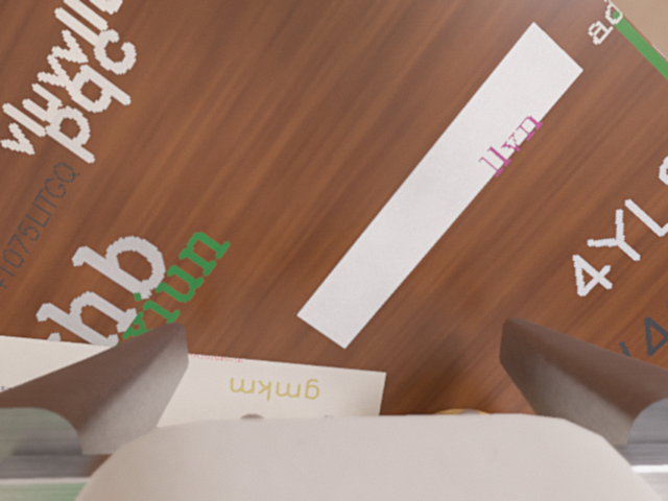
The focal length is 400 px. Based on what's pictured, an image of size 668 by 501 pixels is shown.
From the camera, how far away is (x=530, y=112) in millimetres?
121

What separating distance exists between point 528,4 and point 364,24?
0.047 meters

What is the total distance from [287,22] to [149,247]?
3.16 inches

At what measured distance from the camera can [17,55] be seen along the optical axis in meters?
0.115

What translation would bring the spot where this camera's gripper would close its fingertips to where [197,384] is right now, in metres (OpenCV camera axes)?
(-0.051, 0.019, 0.020)

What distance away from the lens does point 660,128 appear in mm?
123

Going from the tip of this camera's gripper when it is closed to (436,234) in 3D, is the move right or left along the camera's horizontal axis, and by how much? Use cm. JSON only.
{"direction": "right", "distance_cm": 3.0}

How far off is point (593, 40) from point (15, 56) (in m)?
0.166

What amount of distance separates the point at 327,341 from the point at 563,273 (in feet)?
0.271

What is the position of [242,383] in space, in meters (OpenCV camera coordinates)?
(-0.032, 0.047, 0.142)

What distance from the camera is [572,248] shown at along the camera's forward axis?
0.133 meters

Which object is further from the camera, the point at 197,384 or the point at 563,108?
the point at 197,384

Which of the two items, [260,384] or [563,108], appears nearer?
[563,108]

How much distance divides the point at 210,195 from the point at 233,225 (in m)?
0.012

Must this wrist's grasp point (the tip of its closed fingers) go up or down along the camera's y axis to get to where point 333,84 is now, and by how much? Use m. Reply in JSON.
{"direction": "up", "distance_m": 0.077}

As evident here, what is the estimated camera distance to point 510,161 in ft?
0.410

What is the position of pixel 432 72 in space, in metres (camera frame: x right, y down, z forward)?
(0.029, -0.052, 0.118)

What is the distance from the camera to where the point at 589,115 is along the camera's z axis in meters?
0.122

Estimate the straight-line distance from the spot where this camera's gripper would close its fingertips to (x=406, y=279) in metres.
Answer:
0.030

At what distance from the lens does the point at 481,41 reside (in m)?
0.116

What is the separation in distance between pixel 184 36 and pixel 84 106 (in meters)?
0.036

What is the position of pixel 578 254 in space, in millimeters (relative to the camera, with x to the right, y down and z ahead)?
(81, 1, 133)

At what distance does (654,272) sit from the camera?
0.444 feet

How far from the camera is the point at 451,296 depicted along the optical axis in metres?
0.136
